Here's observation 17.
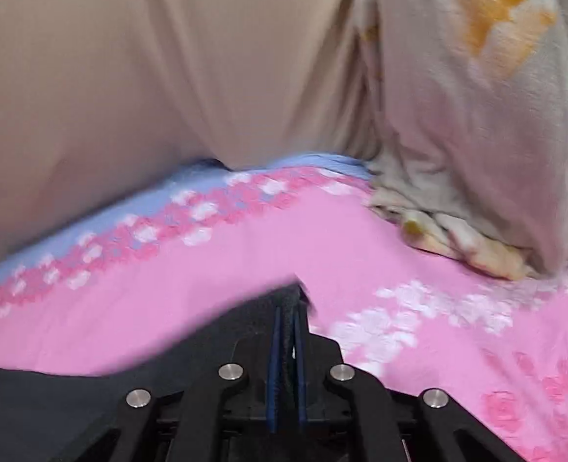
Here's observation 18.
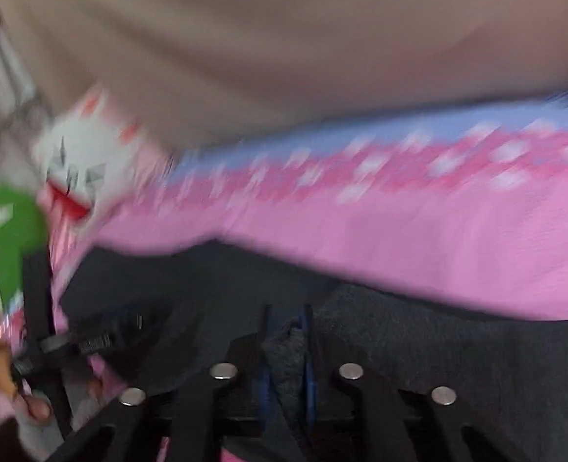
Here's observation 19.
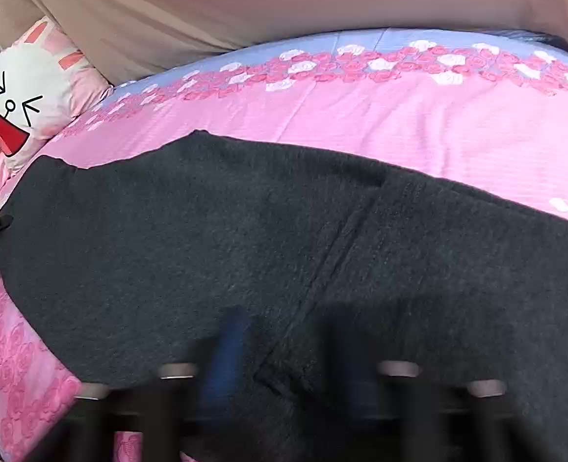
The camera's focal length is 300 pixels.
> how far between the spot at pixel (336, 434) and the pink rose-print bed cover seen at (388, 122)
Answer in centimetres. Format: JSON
{"result_cm": 22.3}
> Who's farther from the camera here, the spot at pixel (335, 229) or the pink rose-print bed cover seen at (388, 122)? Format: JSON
{"result": "pink rose-print bed cover seen at (388, 122)"}
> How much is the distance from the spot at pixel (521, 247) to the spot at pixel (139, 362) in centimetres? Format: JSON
{"result_cm": 21.1}
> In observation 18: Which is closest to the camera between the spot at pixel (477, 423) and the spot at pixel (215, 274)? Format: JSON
{"result": "spot at pixel (477, 423)"}
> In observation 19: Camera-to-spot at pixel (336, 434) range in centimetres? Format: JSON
{"result_cm": 9.8}
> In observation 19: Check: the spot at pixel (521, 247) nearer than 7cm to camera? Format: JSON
{"result": false}
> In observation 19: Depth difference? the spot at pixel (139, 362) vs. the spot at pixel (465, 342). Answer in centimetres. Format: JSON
{"result_cm": 3.3}
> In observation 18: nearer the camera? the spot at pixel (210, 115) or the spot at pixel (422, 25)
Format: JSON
{"result": "spot at pixel (422, 25)"}
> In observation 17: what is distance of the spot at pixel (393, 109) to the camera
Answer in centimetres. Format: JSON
{"result_cm": 34.6}
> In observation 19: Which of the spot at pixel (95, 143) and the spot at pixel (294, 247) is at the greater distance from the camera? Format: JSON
{"result": "spot at pixel (95, 143)"}
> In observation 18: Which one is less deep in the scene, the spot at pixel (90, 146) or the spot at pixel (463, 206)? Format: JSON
{"result": "spot at pixel (463, 206)"}
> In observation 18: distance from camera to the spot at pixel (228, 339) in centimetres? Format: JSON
{"result_cm": 26.7}
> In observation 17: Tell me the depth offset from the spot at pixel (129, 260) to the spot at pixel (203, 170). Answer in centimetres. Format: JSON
{"result_cm": 15.9}
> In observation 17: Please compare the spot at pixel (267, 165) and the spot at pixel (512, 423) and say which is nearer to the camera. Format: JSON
{"result": "spot at pixel (512, 423)"}
